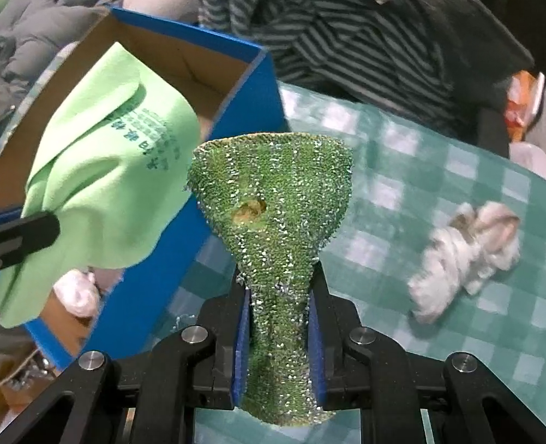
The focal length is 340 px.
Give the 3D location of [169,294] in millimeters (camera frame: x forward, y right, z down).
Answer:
(310, -99, 71)

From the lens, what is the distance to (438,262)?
9.91 inches

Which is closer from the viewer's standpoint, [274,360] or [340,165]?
[274,360]

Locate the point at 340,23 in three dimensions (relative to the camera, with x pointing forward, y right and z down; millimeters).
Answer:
(445, 104, -303)

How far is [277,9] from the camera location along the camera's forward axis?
1.539 ft

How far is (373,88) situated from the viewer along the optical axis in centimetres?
51.0

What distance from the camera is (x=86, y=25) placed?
73.0 centimetres

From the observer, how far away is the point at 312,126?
33.9cm

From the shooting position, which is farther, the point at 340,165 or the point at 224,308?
the point at 340,165

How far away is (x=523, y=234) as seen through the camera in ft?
0.904

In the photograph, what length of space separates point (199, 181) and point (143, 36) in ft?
1.016

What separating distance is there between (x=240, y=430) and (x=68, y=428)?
0.916 feet

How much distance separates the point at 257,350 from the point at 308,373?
1.8 centimetres

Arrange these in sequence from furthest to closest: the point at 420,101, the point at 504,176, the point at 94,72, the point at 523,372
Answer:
1. the point at 420,101
2. the point at 504,176
3. the point at 523,372
4. the point at 94,72

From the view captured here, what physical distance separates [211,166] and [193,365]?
6.7 cm

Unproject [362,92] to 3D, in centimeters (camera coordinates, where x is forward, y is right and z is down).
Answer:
(52.1, 15.1, -21.6)

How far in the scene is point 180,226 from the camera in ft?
0.848

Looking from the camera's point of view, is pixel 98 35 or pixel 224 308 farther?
pixel 98 35

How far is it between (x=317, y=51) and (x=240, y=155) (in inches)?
18.17

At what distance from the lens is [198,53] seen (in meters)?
0.300

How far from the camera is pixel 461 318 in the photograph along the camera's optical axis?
0.888 feet

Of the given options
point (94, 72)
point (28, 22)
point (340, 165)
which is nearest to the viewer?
point (340, 165)
